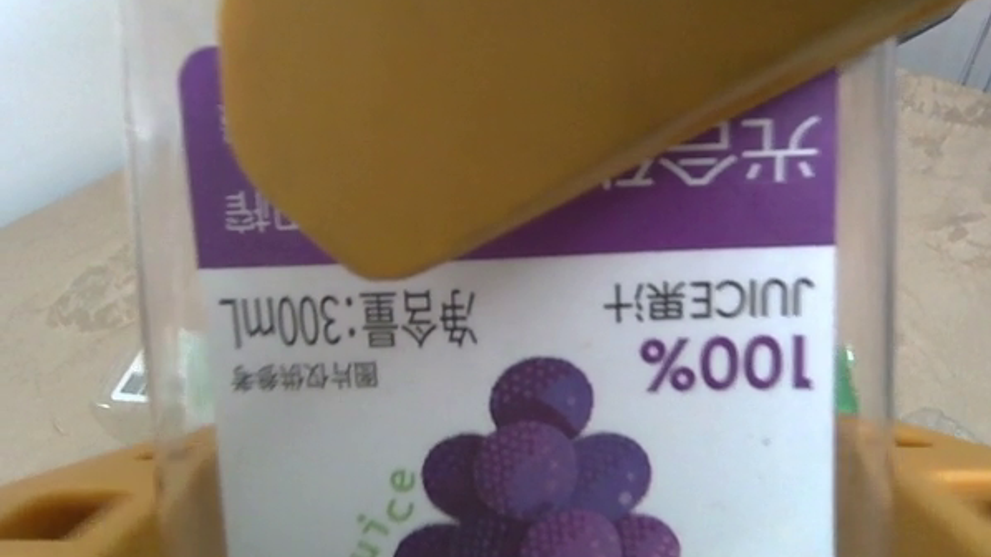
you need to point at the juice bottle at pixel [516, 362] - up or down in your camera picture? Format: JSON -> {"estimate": "up"}
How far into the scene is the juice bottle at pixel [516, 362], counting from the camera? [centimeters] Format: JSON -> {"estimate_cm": 6.0}
